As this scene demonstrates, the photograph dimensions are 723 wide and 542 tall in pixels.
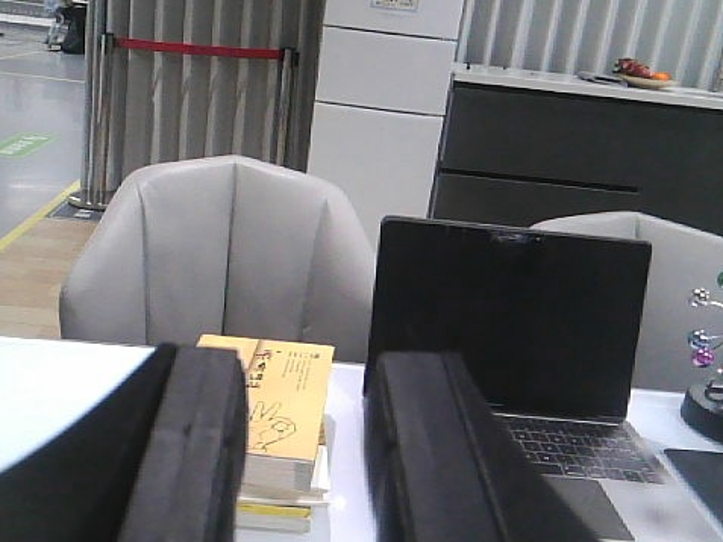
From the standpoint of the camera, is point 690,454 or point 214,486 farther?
point 690,454

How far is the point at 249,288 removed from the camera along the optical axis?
3.829 ft

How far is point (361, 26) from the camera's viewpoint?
10.362 ft

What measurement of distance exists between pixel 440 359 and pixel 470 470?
28 millimetres

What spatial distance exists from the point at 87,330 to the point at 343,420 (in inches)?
16.86

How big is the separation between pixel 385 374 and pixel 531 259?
746 millimetres

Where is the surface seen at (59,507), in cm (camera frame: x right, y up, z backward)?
(-3.0, -2.3, -7.3)

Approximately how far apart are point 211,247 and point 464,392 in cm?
107.7

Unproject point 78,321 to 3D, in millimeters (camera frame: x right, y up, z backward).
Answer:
(-391, -70, -1014)

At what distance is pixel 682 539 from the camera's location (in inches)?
27.24

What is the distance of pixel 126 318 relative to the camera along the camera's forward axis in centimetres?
108.4

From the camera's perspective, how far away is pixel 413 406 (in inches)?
3.95

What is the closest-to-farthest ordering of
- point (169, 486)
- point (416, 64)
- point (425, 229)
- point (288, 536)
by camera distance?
point (169, 486) < point (288, 536) < point (425, 229) < point (416, 64)

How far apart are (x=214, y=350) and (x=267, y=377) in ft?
2.072

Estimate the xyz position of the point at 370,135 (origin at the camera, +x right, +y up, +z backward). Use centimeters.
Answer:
(4.1, 60.9, -331.3)

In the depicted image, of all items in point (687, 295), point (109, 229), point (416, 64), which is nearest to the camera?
point (109, 229)

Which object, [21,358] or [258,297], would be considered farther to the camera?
[258,297]

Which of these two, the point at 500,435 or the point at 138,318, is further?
the point at 138,318

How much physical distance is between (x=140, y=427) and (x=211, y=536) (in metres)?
0.019

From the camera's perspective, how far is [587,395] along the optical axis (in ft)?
2.845

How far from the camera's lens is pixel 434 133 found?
3.318 meters

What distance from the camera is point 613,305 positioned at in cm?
85.0

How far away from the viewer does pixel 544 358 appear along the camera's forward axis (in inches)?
33.62
